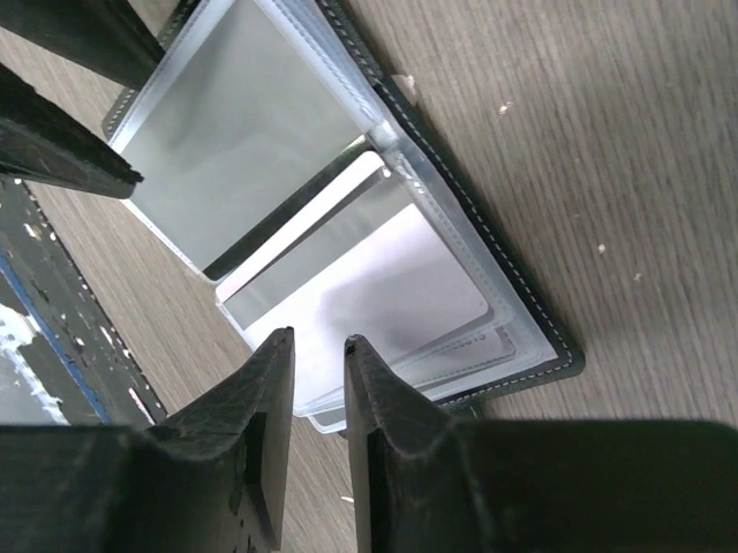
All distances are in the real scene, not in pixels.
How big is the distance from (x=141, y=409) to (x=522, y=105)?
256mm

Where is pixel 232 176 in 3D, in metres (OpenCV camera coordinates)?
(-0.044, -0.032, 0.159)

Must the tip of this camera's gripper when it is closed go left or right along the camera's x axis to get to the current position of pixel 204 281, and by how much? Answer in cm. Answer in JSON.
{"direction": "left", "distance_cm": 5.3}

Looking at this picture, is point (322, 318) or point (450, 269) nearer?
point (450, 269)

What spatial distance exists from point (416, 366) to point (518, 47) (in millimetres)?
90

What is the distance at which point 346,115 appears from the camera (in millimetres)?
134

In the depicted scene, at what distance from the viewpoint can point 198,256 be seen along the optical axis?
0.181m

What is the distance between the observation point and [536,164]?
0.133 meters

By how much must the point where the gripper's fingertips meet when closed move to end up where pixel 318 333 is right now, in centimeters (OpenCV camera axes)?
(-0.1, -0.1, 1.6)

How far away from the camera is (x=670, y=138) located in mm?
119

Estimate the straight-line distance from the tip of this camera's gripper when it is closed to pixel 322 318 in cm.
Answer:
1.4

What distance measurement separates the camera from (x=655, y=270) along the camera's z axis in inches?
5.25

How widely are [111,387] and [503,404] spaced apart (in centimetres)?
22.4

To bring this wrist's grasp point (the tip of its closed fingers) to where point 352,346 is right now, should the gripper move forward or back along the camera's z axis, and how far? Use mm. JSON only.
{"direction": "back", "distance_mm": 18}

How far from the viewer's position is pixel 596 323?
0.146 m

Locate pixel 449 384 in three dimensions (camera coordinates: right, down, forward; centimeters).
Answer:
(2.4, 3.3, 15.3)

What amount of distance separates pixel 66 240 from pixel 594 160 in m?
0.229

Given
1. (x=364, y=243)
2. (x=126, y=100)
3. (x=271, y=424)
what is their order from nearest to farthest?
(x=271, y=424), (x=364, y=243), (x=126, y=100)

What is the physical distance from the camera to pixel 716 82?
0.365ft

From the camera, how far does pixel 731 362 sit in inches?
5.38

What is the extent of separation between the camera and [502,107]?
129mm

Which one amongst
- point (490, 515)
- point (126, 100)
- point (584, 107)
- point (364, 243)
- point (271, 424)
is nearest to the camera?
point (490, 515)

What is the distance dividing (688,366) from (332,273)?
0.101 m

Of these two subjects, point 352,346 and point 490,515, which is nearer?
point 490,515

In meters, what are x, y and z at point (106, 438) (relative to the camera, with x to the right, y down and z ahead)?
(-0.018, 0.011, 0.032)

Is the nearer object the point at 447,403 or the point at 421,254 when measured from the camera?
the point at 421,254

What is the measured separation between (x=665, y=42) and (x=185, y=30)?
12.3 centimetres
